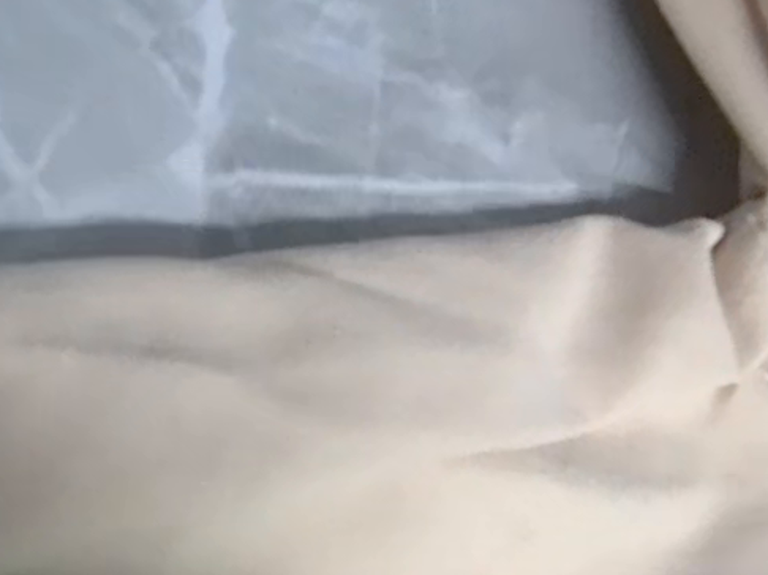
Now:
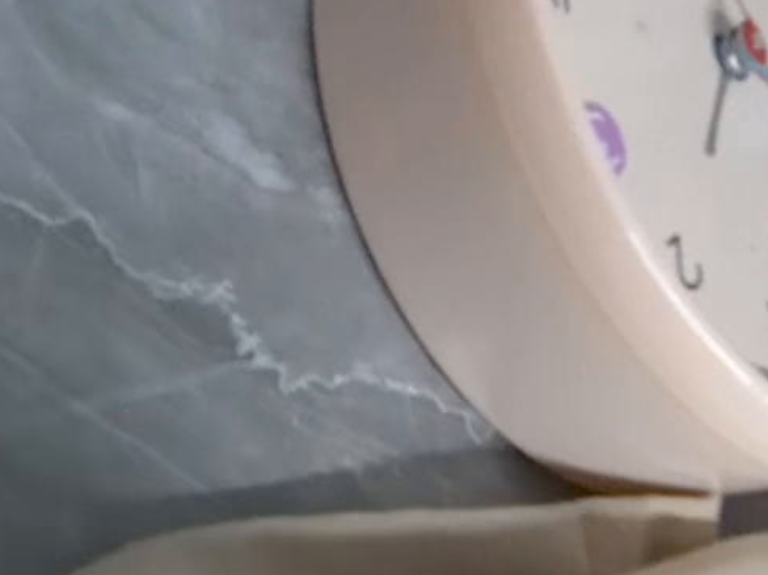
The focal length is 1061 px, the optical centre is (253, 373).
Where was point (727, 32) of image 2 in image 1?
out of view
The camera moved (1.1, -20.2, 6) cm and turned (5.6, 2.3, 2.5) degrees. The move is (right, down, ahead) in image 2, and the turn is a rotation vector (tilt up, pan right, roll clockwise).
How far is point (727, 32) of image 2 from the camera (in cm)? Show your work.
In image 1: out of view, so can't triangulate
Depth by eye ≈ 16.7 cm
